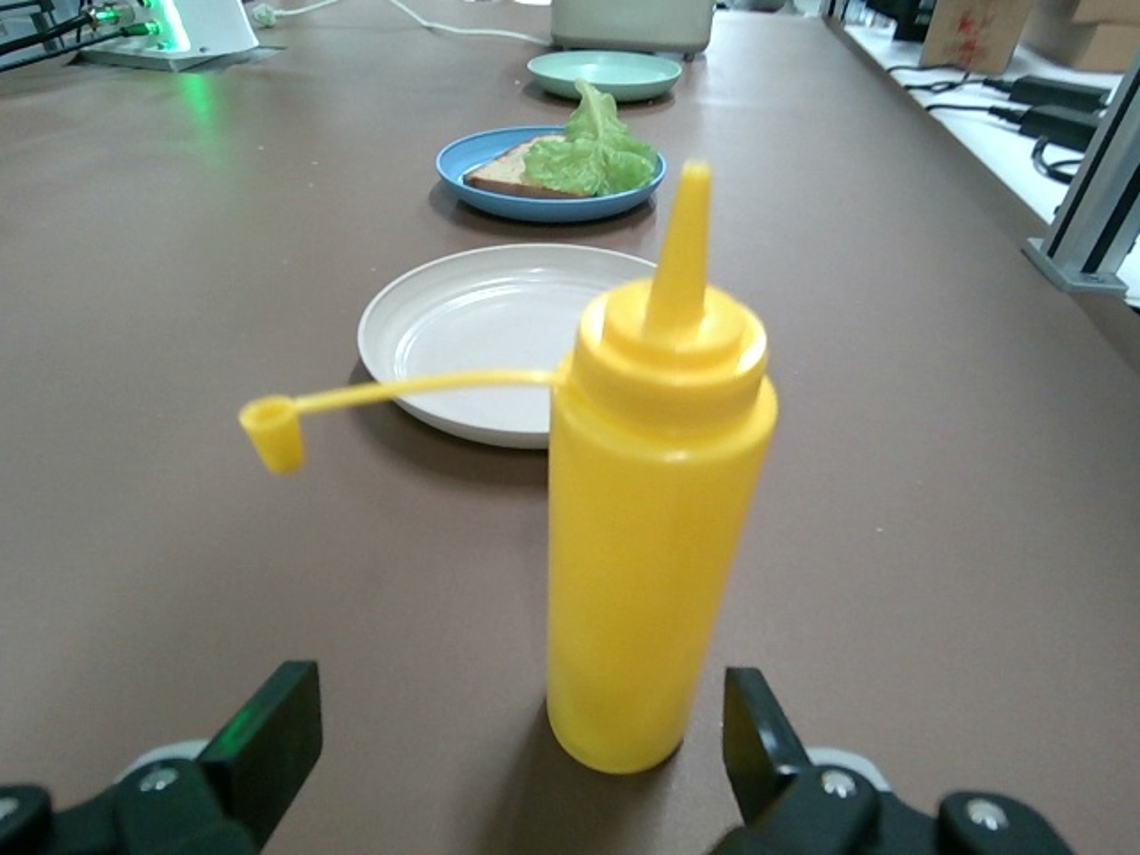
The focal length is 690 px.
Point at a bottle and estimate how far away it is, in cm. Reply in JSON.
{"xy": [658, 533], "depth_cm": 14.0}
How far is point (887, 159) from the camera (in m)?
0.711
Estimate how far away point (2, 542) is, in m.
0.283
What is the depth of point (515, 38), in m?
1.153
